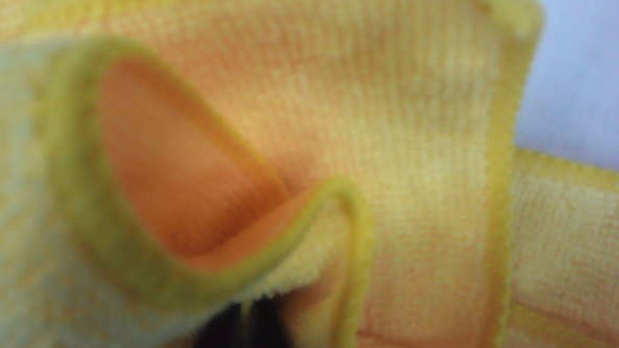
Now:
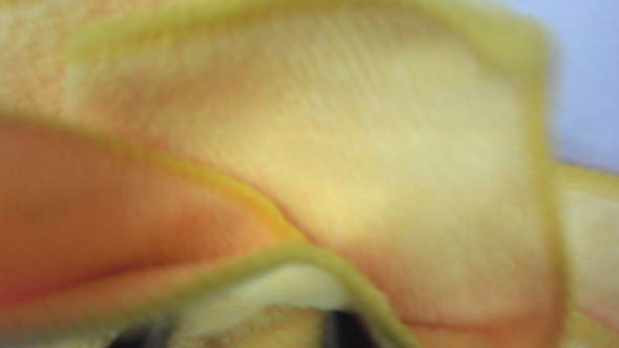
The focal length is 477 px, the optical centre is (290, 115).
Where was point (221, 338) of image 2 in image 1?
out of view
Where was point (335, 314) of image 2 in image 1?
on the gripper
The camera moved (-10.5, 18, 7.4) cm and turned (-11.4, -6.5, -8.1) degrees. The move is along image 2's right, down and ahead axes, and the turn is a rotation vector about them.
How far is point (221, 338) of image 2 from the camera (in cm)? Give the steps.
Match in image 1: out of view, so can't triangulate
Estimated depth ≈ 10.2 cm
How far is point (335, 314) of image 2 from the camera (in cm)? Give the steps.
Match in image 1: it moves with the camera, so can't triangulate
Estimated depth ≈ 9.0 cm
